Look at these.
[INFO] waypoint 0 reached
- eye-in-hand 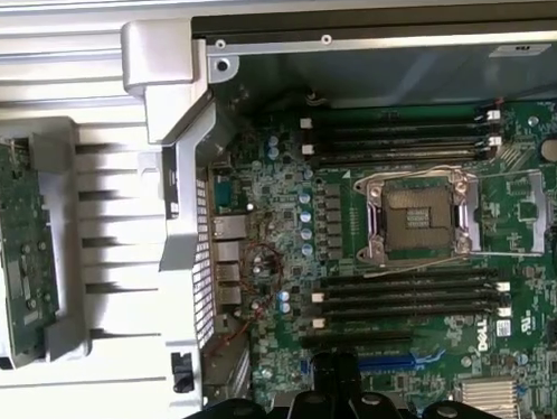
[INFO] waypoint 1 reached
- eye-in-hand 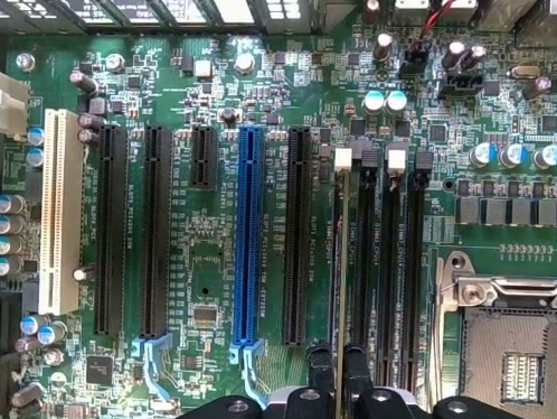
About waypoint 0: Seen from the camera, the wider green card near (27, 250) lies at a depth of 12.8 inches.
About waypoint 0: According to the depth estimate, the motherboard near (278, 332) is 14.1 inches from the camera.
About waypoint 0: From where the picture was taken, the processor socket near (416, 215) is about 13.9 inches away.
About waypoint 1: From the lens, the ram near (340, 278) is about 7.0 inches away.
